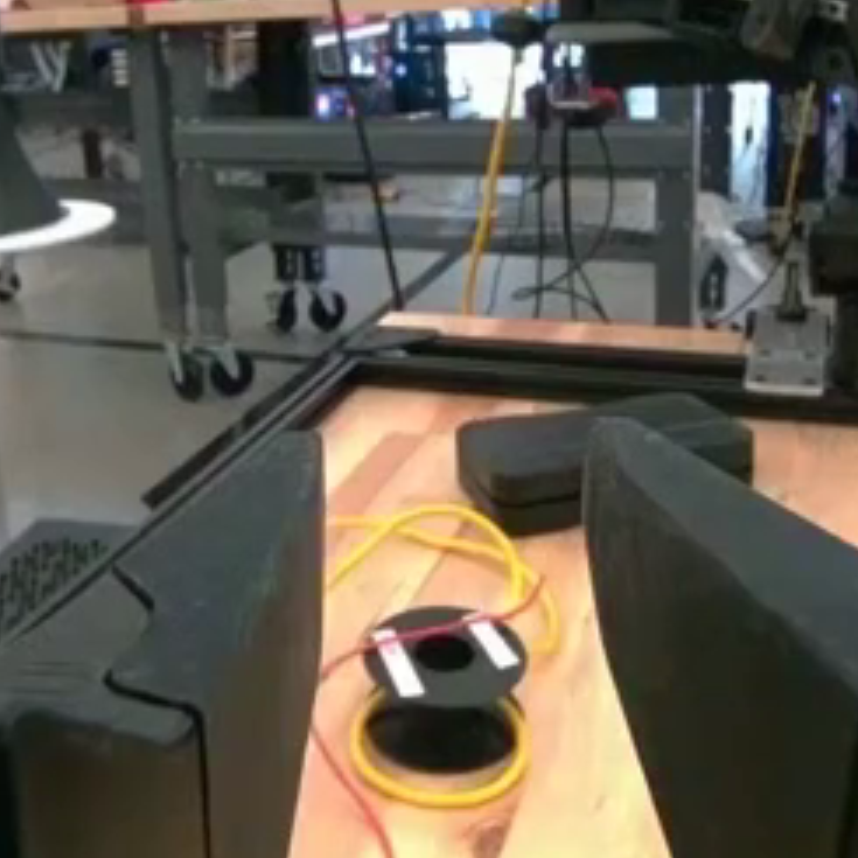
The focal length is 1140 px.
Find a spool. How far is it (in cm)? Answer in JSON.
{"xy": [443, 716], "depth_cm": 44.0}
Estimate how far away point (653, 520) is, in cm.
8.5
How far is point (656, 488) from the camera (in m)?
0.087
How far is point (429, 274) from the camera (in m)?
3.477
